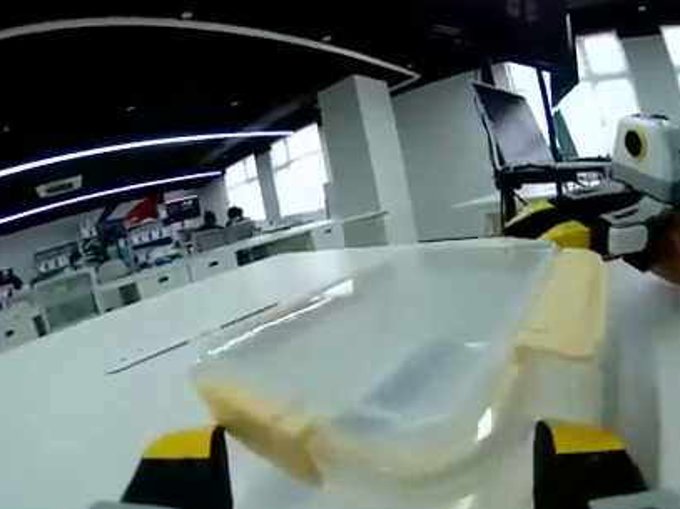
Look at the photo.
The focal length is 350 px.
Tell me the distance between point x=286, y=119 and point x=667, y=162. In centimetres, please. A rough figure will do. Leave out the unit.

568

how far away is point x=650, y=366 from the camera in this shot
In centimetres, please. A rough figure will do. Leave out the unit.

15

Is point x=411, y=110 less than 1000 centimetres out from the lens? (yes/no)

Yes.

